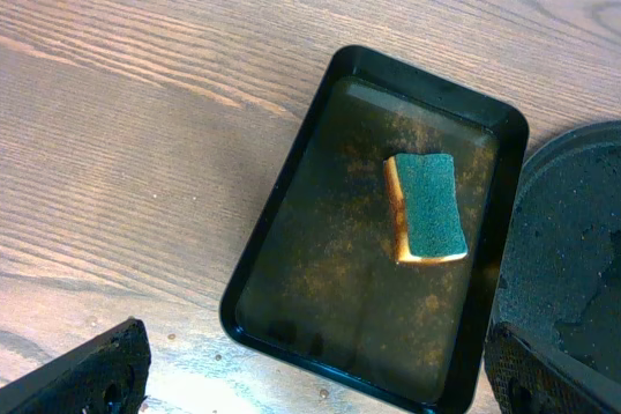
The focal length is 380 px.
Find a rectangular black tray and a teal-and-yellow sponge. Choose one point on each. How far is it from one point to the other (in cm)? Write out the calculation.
Rectangular black tray: pixel (291, 231), depth: about 31.4 cm
Teal-and-yellow sponge: pixel (427, 208), depth: about 30.3 cm
Gap across the image: about 11.2 cm
Depth gap = 31.4 - 30.3 = 1.1 cm
Straight-line distance = sqrt(gap across the image^2 + depth gap^2) = sqrt(11.2^2 + 1.1^2) = 11.3 cm
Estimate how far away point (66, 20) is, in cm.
35.7
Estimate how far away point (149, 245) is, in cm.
30.0
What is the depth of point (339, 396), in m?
0.28
